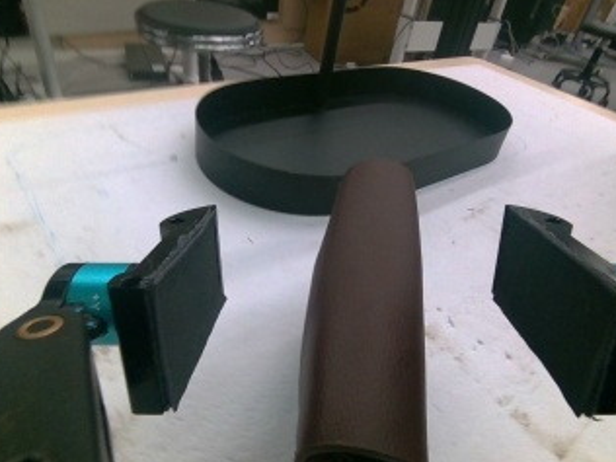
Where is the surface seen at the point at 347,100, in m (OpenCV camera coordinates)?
(0.040, -0.131, 0.422)

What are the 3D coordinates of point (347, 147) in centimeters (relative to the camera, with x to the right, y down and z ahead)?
(3.3, -6.9, 34.7)

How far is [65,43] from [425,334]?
95.33 inches

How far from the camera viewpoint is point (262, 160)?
309 millimetres

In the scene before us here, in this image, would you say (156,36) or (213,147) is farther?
(156,36)

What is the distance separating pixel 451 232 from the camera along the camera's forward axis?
27.4 cm

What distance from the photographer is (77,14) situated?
1.53 m

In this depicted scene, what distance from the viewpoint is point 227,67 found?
7.554ft

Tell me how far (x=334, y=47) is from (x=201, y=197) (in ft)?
0.63

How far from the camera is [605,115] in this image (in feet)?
1.70

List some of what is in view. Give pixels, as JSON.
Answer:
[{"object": "case", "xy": [363, 318]}]

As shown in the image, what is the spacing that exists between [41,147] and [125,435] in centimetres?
21.9

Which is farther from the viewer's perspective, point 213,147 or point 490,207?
point 490,207

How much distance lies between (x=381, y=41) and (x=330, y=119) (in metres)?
2.45

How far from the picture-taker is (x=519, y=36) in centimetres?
350.0

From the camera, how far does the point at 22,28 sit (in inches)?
80.48

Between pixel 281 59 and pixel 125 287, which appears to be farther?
pixel 281 59

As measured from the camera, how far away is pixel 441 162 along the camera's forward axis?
1.014ft
